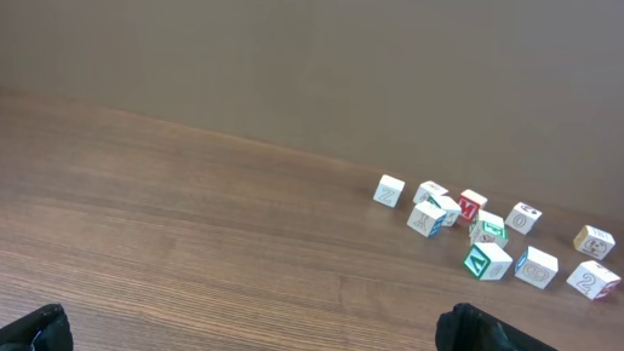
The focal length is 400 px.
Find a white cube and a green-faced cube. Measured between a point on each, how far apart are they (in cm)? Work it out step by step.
White cube: at (593, 280), depth ≈ 43.3 cm
Green-faced cube: at (487, 262), depth ≈ 41.7 cm
Difference in the image plane ≈ 13.0 cm
Depth difference = 43.3 - 41.7 = 1.6 cm
Distance = sqrt(difference in the image plane^2 + depth difference^2) = sqrt(13.0^2 + 1.6^2) = 13.1 cm
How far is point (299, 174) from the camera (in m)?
0.558
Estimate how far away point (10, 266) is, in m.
0.312
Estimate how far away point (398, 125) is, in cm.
60.9
